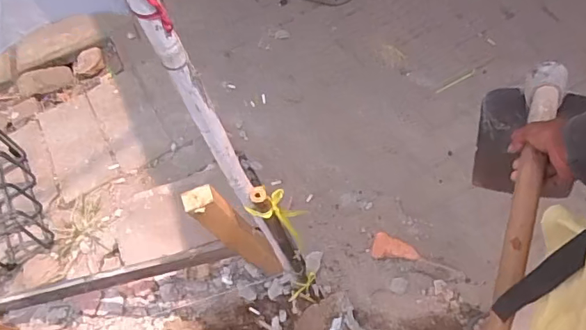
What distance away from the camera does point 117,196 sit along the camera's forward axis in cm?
149.0

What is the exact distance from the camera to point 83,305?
130.3 centimetres

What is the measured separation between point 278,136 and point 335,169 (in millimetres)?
216

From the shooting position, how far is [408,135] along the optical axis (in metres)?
1.490

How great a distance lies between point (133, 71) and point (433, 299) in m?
1.189

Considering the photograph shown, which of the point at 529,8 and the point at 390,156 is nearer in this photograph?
the point at 390,156

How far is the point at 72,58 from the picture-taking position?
5.740ft

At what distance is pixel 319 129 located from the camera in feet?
5.084

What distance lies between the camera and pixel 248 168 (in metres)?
1.469

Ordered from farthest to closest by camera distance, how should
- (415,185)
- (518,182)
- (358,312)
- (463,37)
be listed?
1. (463,37)
2. (415,185)
3. (358,312)
4. (518,182)

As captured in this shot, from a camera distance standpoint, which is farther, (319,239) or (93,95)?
(93,95)

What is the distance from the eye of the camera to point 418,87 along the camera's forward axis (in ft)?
5.157

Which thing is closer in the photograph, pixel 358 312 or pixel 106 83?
pixel 358 312

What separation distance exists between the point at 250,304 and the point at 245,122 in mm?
561

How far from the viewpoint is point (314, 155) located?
149.6 cm

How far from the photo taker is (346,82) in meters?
1.607

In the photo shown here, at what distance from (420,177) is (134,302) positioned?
2.845 feet

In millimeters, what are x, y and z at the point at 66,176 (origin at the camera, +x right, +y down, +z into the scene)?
(-709, 36, 1536)

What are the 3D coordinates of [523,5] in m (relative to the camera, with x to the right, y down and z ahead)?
(0.771, -0.534, 1.640)

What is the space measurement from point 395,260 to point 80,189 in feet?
3.175

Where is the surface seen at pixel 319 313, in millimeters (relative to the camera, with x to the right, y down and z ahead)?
(65, 367, 1213)

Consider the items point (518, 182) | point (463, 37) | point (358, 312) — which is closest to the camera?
point (518, 182)

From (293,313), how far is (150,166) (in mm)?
636
